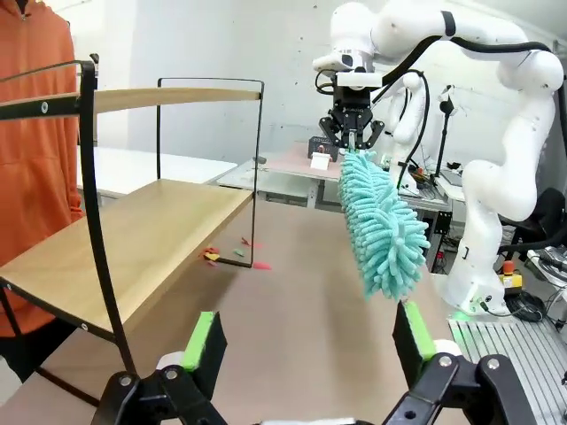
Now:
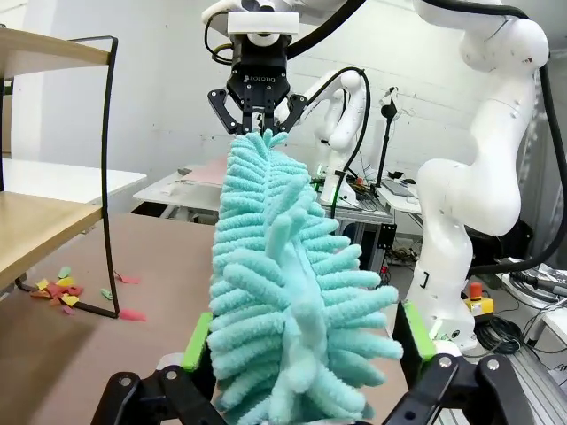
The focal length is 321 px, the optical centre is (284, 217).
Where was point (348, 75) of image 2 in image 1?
[409, 77]
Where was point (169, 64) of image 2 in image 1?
[238, 57]
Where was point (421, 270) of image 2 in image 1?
[463, 245]
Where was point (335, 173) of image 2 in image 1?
[398, 163]
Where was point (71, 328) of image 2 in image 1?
[218, 275]
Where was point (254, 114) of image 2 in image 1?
[350, 134]
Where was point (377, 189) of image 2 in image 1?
[436, 179]
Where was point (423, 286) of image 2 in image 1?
[464, 257]
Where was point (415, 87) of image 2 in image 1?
[472, 80]
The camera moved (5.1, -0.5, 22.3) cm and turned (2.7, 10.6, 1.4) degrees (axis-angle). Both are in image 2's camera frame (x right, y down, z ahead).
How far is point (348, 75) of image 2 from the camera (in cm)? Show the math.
Same point in image 1: (409, 77)
Lens distortion: too large to triangulate
Depth by eye ≈ 150.4 cm
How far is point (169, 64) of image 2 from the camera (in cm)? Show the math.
Same point in image 1: (238, 57)
Lens distortion: too large to triangulate
Depth by eye ≈ 293.7 cm
